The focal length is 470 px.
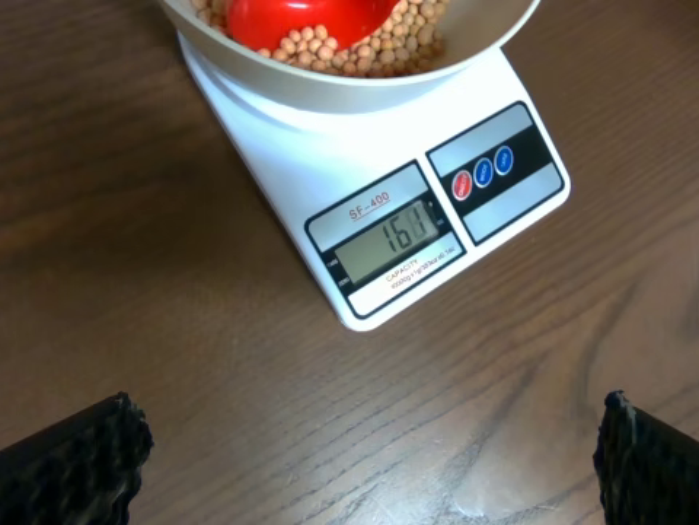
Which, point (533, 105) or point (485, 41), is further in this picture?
point (533, 105)

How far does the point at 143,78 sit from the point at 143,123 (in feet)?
0.076

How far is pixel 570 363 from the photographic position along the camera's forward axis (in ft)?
0.852

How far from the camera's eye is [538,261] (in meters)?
0.265

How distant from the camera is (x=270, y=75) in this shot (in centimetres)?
14.7

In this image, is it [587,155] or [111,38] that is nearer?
[111,38]

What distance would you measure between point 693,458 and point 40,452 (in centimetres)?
9.6

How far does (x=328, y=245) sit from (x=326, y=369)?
0.060m

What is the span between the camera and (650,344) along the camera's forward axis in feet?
0.896

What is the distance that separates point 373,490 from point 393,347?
0.227 feet

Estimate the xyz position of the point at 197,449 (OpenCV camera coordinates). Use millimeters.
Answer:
(-68, 84, 214)

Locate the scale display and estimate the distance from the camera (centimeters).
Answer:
[395, 239], 23.3 centimeters

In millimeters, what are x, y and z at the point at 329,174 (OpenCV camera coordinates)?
(-9, -42, 228)

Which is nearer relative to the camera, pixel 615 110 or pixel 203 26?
pixel 203 26

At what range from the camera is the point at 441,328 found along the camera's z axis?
24.7 cm

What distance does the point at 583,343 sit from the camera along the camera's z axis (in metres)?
0.263

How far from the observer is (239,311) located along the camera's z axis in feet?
0.742

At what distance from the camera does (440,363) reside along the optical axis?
0.801 feet
